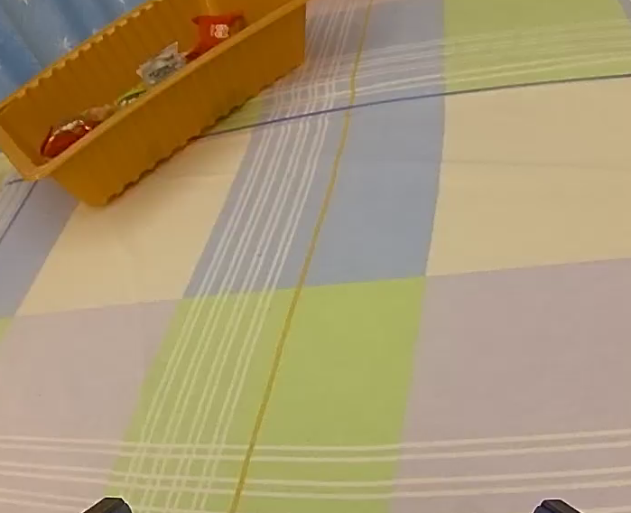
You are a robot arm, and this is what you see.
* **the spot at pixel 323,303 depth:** 35.8 cm
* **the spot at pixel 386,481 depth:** 27.2 cm
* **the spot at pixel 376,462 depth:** 27.9 cm
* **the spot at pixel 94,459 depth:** 33.3 cm
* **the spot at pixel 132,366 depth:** 37.3 cm
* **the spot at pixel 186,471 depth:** 30.9 cm
